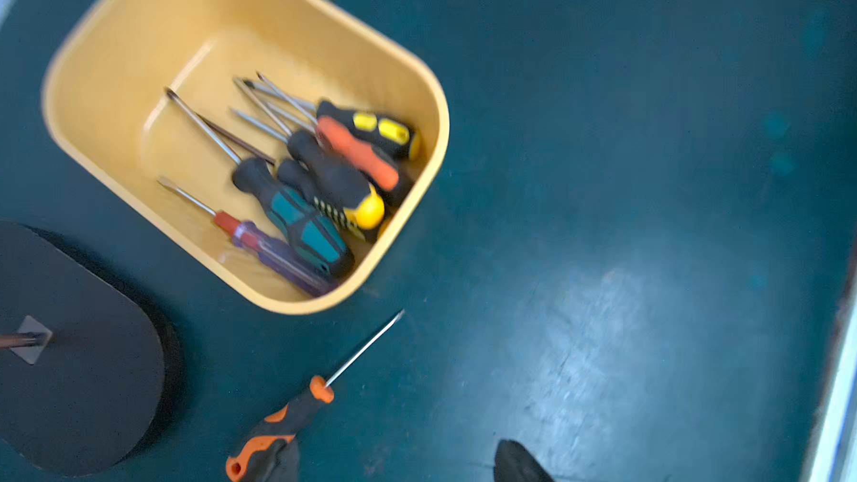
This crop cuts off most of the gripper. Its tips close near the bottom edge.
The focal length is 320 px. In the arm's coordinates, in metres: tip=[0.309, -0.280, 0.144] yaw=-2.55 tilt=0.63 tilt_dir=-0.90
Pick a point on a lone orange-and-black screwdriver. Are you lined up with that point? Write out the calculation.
Lone orange-and-black screwdriver: at (312, 397)
Spot straight below the gripper: (409, 388)
Offset right in the image ≈ -0.064 m
Offset up in the image ≈ -0.003 m
Image right, in the arm's axes = (cos(yaw), sin(yaw)) = (cos(-2.55), sin(-2.55)) = (-0.830, -0.558)
Image up, in the arm's axes = (-sin(yaw), cos(yaw)) = (0.558, -0.830)
Move = offset right · image right + offset up · image up = -0.064 · (-0.830, -0.558) + (-0.003) · (0.558, -0.830) = (0.051, 0.038) m
New position = tip + move = (0.309, -0.280) + (0.051, 0.038) = (0.360, -0.242) m
Length of the move = √(0.051² + 0.038²) = 0.064 m
Lined up (within 0.02 m)? 0.064 ≥ 0.02, so no
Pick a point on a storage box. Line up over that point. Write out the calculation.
Storage box: at (106, 99)
Spot straight below the gripper: (409, 388)
Offset right in the image ≈ -0.216 m
Offset up in the image ≈ 0.195 m
Image right, in the arm's axes = (cos(yaw), sin(yaw)) = (cos(-2.55), sin(-2.55)) = (-0.830, -0.558)
Image up, in the arm's axes = (-sin(yaw), cos(yaw)) = (0.558, -0.830)
Move = offset right · image right + offset up · image up = -0.216 · (-0.830, -0.558) + 0.195 · (0.558, -0.830) = (0.288, -0.041) m
New position = tip + move = (0.309, -0.280) + (0.288, -0.041) = (0.597, -0.321) m
Length of the move = √(0.288² + (-0.041)²) = 0.291 m
Lined up already (within 0.02 m)? 0.291 ≥ 0.02, so no
